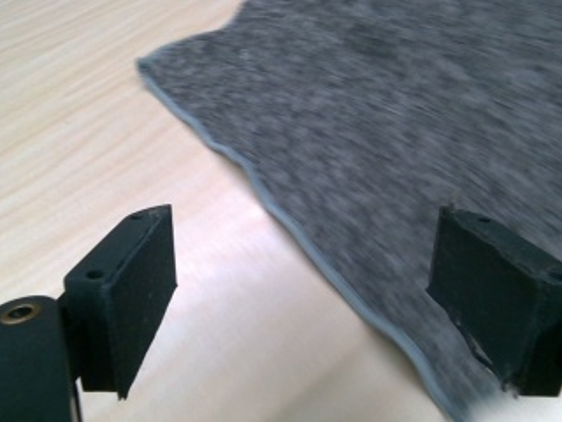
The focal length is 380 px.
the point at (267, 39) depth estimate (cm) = 26.7
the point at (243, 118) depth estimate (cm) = 23.3
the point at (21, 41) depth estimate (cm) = 30.5
